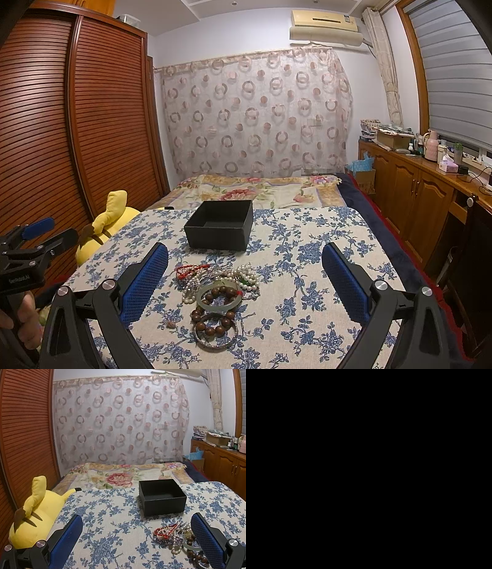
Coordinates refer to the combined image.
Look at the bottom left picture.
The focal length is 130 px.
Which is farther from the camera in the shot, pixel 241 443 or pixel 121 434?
pixel 121 434

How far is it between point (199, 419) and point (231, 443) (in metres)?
0.856

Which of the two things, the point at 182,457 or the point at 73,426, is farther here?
the point at 182,457

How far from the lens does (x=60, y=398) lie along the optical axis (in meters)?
1.905

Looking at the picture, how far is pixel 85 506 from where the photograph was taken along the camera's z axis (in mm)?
440

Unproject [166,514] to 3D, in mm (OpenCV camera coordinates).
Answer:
(129, 135, 373)

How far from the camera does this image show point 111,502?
17.78 inches

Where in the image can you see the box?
(162, 497)

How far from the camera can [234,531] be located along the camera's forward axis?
0.247 meters

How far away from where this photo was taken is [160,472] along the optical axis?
138.5 cm

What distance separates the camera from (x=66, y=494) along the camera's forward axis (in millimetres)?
731

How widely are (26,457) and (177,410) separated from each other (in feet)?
7.392

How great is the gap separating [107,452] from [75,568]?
2.115 meters

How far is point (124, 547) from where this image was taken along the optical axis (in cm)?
27.2

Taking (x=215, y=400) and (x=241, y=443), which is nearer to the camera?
(x=241, y=443)

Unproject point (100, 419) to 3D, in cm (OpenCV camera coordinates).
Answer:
(-38.3, -81.2, 208.0)

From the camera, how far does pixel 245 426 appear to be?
128.7cm

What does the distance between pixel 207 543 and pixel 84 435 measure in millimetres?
2285
